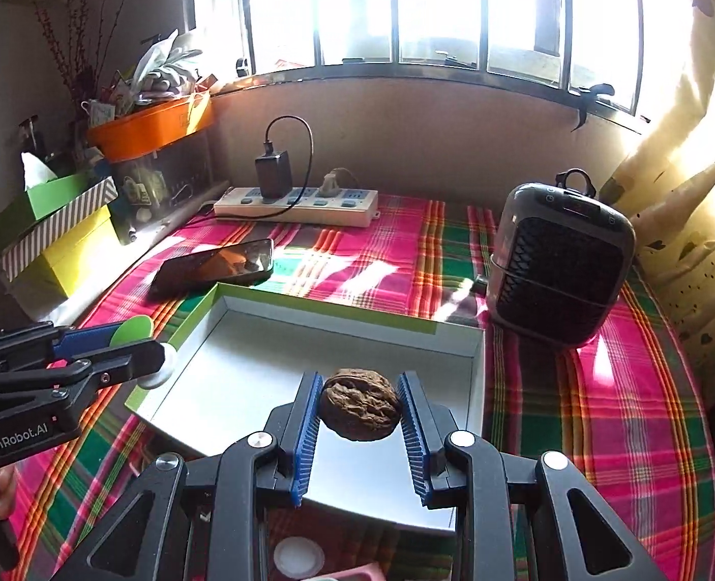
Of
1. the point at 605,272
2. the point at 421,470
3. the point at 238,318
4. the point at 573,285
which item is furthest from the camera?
the point at 238,318

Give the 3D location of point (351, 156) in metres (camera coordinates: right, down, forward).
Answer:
(-0.010, -0.239, 0.526)

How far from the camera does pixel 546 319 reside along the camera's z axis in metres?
0.23

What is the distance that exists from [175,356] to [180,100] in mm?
496

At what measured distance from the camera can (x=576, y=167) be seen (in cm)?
39.0

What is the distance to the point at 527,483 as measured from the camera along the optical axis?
6.1 centimetres

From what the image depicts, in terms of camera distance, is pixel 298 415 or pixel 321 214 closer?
pixel 298 415

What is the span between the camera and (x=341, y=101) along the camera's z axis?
0.47m

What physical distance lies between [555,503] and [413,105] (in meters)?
0.53

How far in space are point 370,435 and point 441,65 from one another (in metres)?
0.51

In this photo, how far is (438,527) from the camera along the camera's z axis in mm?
121

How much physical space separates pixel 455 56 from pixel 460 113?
0.11 m

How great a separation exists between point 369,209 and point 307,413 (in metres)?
0.36

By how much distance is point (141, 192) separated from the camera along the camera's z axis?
0.48 metres

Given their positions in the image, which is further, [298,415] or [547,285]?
[547,285]

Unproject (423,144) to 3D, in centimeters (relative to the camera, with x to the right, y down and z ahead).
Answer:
(10.9, -24.2, 47.3)

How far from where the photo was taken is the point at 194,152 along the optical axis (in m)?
0.53

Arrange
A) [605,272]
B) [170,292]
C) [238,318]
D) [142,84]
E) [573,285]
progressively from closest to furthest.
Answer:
[605,272]
[573,285]
[238,318]
[170,292]
[142,84]

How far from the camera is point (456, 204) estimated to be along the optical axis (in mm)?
473

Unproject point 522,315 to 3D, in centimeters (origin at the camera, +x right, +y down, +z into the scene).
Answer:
(14.1, 2.1, 24.1)

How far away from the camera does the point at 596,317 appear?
0.20 meters

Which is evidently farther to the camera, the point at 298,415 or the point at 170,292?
the point at 170,292

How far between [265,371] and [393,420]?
6.55 inches
